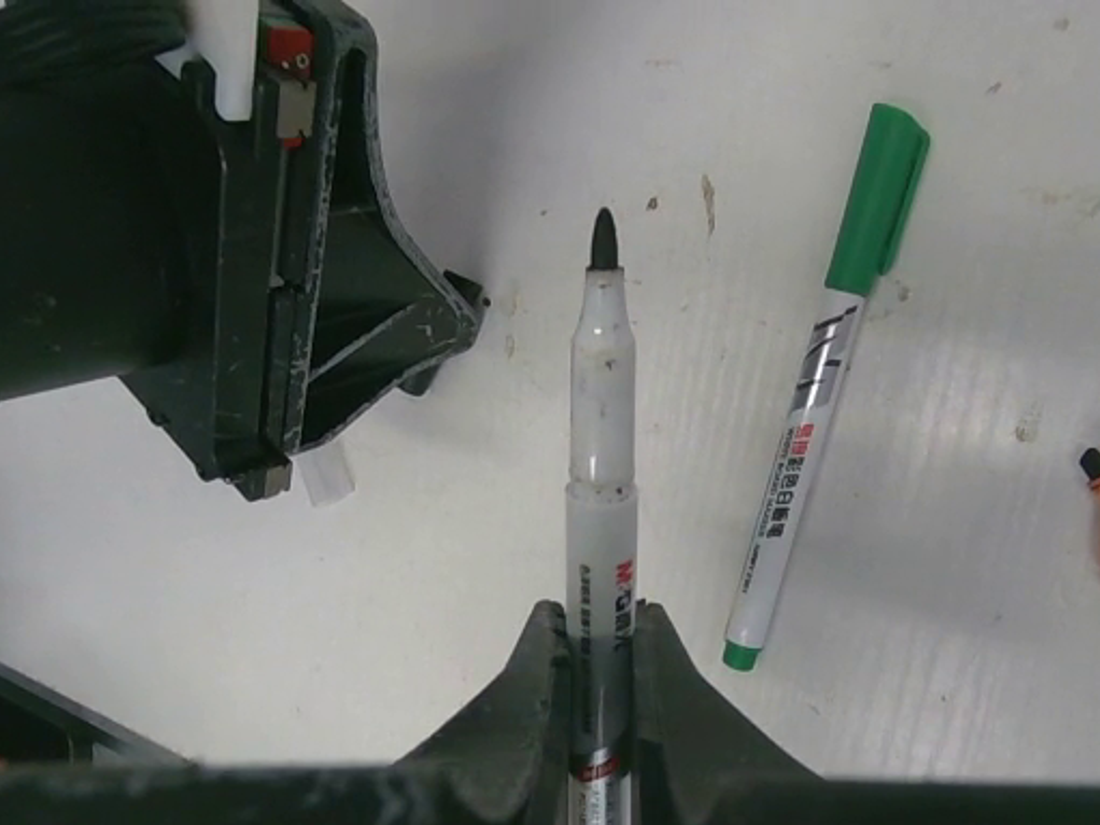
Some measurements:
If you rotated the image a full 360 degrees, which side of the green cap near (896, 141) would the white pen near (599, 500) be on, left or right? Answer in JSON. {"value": "left"}
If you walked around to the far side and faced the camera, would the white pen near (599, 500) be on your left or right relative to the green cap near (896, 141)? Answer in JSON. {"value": "right"}
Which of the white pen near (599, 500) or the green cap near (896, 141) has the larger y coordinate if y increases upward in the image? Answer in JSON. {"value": "the green cap"}
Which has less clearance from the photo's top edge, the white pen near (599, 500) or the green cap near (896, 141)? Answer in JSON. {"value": "the green cap"}
